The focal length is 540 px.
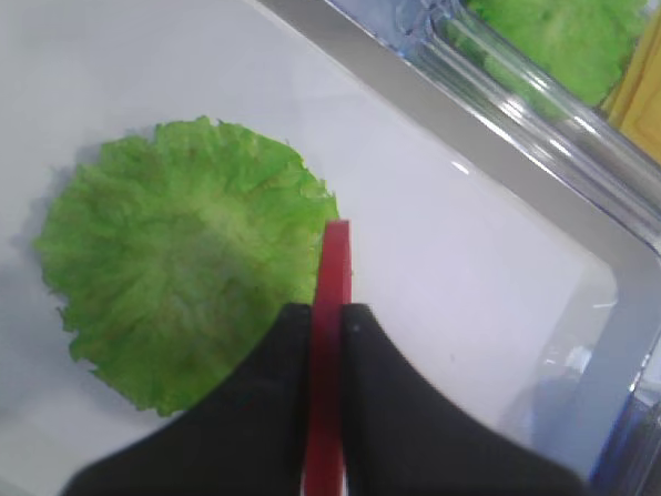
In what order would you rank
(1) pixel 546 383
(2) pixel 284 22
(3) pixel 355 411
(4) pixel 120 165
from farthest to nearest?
(1) pixel 546 383 > (2) pixel 284 22 > (4) pixel 120 165 > (3) pixel 355 411

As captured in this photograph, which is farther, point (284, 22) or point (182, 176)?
point (284, 22)

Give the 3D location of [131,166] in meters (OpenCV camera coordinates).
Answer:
(-0.079, -0.032, 0.214)

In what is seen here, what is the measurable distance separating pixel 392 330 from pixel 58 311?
147 millimetres

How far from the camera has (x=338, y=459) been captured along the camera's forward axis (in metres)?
0.105

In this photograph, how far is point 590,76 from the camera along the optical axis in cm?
25.5

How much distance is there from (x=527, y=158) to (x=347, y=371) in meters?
0.198

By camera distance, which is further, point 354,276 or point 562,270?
point 562,270

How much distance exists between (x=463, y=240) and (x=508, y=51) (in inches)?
3.82

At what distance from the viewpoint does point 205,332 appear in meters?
0.220

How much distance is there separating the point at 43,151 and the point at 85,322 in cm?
7.6

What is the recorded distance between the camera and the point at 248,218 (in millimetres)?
226

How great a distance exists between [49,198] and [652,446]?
0.281 metres

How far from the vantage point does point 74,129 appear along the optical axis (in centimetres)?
22.9

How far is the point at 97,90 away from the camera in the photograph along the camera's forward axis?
0.232 m

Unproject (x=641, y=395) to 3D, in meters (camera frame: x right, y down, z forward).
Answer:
(0.147, 0.070, 0.261)

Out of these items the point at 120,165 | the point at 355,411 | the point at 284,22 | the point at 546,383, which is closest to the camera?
the point at 355,411

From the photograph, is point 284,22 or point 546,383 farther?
point 546,383

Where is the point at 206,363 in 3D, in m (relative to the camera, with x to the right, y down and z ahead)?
(-0.050, 0.046, 0.220)

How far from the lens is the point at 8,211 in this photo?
0.723 feet

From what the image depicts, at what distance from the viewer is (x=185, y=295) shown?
218mm

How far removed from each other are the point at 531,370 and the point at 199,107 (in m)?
0.208

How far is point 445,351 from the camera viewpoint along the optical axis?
26.8 centimetres
